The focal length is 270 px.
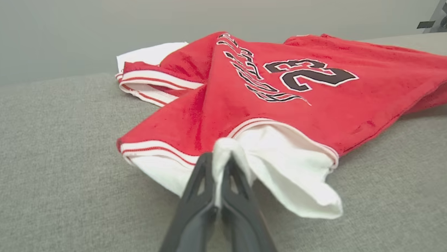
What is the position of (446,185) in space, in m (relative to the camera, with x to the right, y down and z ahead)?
(0.185, 0.049, 0.223)

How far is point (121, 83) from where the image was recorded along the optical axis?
0.30 meters

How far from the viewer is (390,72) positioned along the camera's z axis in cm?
32.3

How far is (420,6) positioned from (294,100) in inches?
29.44

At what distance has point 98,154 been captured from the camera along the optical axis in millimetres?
223

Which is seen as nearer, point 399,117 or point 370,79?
point 399,117

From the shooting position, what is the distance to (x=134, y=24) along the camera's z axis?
55.2cm

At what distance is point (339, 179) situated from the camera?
0.713ft

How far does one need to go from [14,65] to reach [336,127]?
61.6cm

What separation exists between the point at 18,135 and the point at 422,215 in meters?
0.35

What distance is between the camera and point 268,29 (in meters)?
0.66

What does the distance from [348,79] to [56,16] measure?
52.1cm

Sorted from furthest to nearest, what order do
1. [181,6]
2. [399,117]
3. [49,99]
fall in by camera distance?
[181,6]
[49,99]
[399,117]

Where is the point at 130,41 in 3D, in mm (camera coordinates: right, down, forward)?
(-199, -183, 571)

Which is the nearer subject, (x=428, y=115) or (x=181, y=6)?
(x=428, y=115)

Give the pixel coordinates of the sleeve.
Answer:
(288,173)

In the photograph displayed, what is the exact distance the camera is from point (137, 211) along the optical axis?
0.602ft

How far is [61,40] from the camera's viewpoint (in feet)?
1.72
